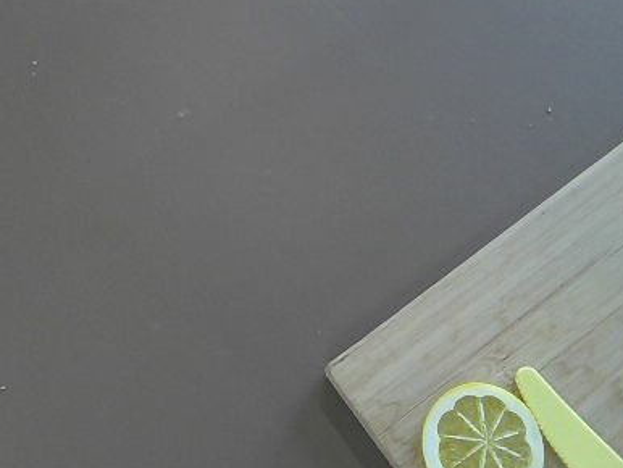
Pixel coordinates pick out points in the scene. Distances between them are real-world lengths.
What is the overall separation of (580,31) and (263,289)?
0.243 meters

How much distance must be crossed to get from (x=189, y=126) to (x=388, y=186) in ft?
0.382

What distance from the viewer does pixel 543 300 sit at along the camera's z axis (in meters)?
0.399

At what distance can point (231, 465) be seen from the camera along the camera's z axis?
0.380 metres

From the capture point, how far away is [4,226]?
0.396 meters

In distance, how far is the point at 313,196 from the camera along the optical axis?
417 millimetres

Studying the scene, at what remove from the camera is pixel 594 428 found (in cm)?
38.7

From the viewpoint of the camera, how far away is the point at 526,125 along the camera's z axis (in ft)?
1.437

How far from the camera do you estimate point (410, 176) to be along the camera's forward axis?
0.424m

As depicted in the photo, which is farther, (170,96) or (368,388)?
(170,96)

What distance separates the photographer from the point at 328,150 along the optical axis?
424 mm

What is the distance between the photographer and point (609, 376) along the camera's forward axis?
39.4cm

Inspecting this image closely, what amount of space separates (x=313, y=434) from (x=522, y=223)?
154 mm

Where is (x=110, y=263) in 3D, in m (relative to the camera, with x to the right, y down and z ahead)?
(-0.108, 0.016, 0.397)

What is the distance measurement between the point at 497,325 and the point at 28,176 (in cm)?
26.2

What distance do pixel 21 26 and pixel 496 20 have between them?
281 millimetres

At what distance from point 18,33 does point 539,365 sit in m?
0.340

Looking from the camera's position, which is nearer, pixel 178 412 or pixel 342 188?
pixel 178 412

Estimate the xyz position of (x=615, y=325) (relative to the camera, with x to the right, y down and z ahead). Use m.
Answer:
(0.152, 0.045, 0.400)

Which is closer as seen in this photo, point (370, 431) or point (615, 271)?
point (370, 431)

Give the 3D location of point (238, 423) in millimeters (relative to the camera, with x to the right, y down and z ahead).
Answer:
(-38, 96, 385)
